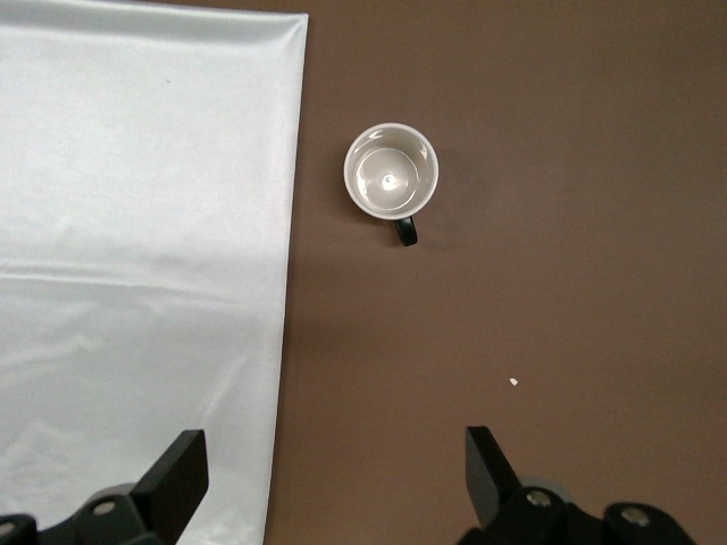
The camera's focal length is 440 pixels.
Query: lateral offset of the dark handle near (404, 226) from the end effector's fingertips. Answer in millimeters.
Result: Looks like 58 millimeters right.
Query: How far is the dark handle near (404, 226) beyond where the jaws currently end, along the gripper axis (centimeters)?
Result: Estimated 34.6 centimeters.
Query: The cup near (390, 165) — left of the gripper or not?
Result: no
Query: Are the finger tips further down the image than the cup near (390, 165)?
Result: Yes.
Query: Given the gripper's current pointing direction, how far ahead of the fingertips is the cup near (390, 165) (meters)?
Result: 0.369 meters along the approach axis.
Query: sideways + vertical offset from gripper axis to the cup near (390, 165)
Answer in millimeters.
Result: It's 42 millimeters right and 146 millimeters up in the gripper's frame.
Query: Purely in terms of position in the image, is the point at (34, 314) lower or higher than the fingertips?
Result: The point at (34, 314) is higher in the image.
